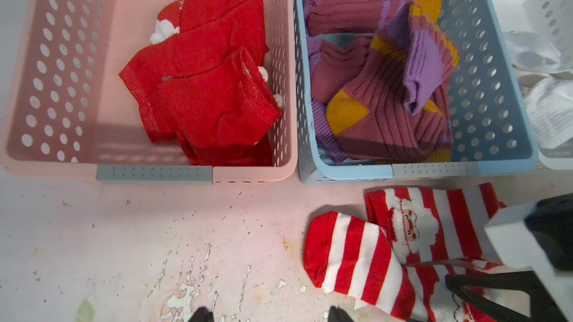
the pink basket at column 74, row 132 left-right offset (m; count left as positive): 0.19
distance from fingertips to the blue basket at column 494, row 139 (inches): 11
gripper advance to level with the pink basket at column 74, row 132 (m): 0.15
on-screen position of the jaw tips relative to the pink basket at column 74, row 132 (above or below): below
